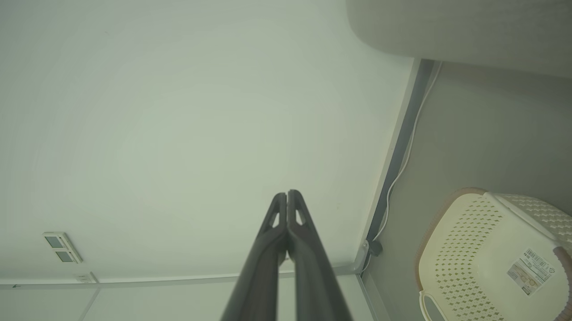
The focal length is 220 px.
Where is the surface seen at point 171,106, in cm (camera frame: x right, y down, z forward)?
(-33.5, -20.9, 65.0)

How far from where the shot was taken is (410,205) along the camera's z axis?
2.603 ft

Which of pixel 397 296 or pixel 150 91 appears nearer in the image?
pixel 150 91

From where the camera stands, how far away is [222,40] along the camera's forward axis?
0.59 m

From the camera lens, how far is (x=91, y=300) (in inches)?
35.88

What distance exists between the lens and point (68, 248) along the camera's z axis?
2.838 feet

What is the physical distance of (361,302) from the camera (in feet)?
3.23

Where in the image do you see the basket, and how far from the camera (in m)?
(473, 240), 0.493 m

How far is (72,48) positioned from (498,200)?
996 millimetres

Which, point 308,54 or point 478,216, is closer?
point 478,216

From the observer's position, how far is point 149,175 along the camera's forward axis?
752 millimetres

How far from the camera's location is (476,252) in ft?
1.65

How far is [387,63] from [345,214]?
0.60 m

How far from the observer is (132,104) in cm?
63.1

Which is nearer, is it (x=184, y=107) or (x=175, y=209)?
(x=184, y=107)

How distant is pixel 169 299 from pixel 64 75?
0.91 m

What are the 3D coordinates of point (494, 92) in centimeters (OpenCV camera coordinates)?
(48.7, -19.3, 47.9)

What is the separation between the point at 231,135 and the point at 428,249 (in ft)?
2.10
